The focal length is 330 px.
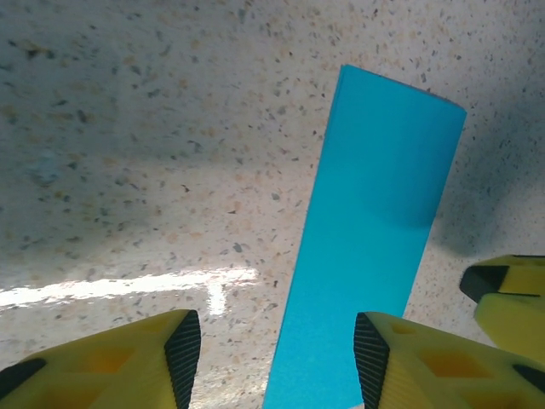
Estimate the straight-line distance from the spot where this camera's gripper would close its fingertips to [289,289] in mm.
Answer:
67

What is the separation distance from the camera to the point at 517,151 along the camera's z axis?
0.23 meters

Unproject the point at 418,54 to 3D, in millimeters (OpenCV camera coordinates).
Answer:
(70, -72, 158)

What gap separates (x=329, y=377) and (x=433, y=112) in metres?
0.16

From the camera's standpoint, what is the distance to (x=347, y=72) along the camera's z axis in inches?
5.54

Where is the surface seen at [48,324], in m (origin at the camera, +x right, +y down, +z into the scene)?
(-0.075, 0.040, 0.109)

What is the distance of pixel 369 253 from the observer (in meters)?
0.18

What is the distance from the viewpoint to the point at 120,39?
0.10 meters

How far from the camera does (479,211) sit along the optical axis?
230mm

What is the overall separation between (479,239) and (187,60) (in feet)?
0.78

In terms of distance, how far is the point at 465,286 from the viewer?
0.19 m

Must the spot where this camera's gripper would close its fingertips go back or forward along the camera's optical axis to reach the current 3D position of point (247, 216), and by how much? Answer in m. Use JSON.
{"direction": "forward", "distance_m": 0.043}

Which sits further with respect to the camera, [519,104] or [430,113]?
[519,104]

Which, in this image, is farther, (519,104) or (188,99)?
(519,104)

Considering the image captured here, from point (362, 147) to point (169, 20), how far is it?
9.7cm

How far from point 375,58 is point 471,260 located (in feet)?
0.59

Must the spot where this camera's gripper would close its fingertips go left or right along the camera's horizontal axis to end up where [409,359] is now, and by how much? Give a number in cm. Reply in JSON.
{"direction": "right", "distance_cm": 2.5}

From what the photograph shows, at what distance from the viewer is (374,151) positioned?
0.16m

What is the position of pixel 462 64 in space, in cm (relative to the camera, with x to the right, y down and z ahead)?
(10.2, -7.5, 17.6)

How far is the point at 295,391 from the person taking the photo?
7.30 inches

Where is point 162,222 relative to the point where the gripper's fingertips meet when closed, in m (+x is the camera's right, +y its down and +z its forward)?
(-0.041, -0.028, 0.026)

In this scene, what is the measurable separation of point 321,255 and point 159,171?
8.9 cm

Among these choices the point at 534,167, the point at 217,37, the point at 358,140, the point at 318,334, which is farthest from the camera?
the point at 534,167

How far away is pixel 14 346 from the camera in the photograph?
10.6cm

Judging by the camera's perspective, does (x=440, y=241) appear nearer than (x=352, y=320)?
No

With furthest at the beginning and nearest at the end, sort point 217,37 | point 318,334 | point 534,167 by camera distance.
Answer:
point 534,167
point 318,334
point 217,37

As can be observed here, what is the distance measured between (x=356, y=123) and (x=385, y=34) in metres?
0.04
